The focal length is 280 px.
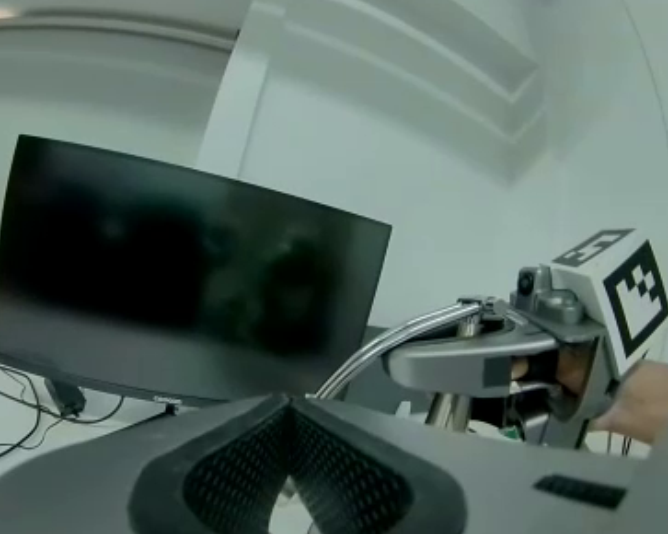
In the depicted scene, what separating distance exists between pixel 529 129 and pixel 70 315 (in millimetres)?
1359

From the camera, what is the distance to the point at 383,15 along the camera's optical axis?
2.286 ft

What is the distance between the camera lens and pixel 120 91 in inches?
23.03

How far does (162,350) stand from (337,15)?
0.94 metres

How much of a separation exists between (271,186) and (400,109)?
440 mm

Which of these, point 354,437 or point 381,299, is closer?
point 354,437

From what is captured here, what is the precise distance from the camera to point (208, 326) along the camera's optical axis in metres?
0.37

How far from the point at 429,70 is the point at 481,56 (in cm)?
28.6

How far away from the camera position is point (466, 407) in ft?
0.56

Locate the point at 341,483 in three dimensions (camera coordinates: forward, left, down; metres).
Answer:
(0.076, -0.004, 0.069)

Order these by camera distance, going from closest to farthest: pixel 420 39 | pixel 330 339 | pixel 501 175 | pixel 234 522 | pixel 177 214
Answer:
pixel 234 522
pixel 177 214
pixel 330 339
pixel 420 39
pixel 501 175

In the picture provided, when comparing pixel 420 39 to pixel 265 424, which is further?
pixel 420 39

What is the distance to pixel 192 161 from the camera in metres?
0.68

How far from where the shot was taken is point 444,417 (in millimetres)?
169

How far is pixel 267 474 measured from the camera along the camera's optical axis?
85mm

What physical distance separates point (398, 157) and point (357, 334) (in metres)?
0.51

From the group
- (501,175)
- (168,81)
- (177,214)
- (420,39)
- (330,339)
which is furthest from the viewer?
(501,175)

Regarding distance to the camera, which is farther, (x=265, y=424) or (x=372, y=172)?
(x=372, y=172)

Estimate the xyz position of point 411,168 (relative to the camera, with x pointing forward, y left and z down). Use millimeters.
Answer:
(751, -219, -272)

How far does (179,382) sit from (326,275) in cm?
28.3

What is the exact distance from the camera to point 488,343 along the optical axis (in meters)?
0.15

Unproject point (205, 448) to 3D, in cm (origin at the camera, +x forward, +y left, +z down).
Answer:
(6.2, 3.3, 5.0)

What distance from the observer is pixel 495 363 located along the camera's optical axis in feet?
0.48
